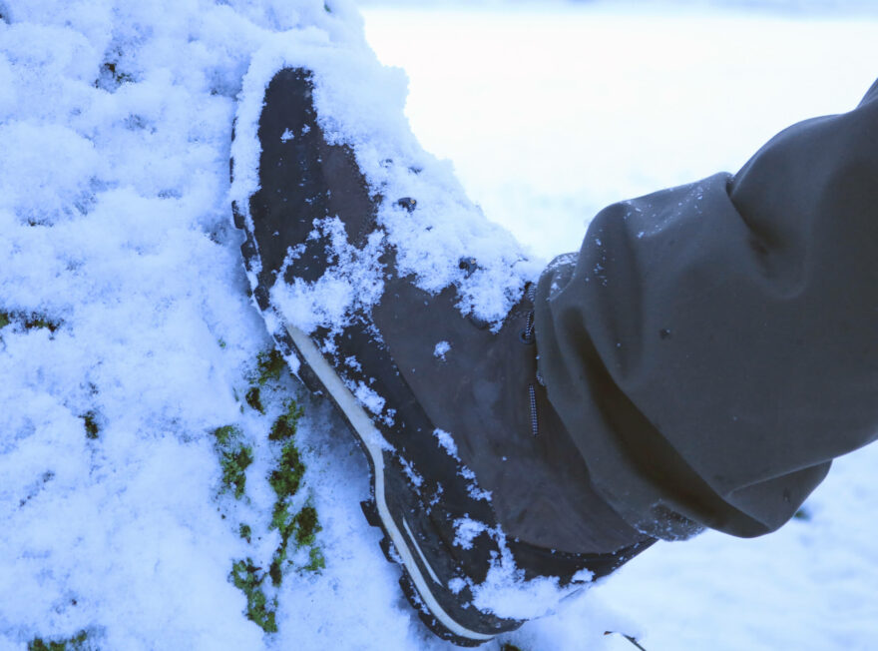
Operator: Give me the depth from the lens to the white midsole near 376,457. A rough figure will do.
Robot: Approximately 41 centimetres.
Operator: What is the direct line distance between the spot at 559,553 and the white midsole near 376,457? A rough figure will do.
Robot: Approximately 10 centimetres.
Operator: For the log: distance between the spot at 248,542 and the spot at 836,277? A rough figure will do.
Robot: Approximately 30 centimetres.
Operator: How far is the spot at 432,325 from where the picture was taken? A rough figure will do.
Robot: Approximately 40 centimetres.
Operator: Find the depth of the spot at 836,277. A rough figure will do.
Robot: Approximately 30 centimetres.
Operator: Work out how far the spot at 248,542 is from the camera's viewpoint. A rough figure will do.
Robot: Approximately 43 centimetres.
